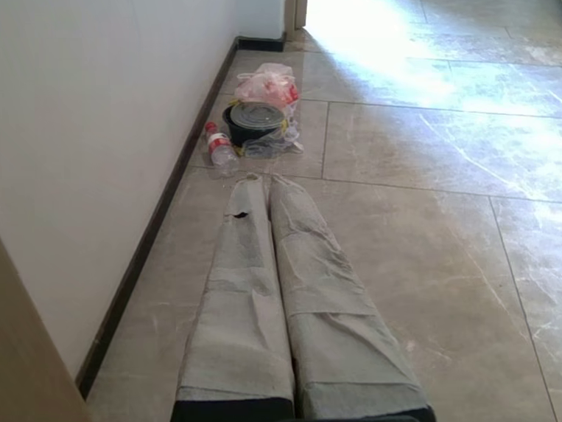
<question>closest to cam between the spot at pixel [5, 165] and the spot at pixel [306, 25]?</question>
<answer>spot at pixel [5, 165]</answer>
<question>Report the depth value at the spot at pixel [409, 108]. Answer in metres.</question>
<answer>1.54</answer>
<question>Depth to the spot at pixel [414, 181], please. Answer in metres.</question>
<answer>1.26</answer>
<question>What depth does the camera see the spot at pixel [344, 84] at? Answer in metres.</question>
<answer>1.65</answer>
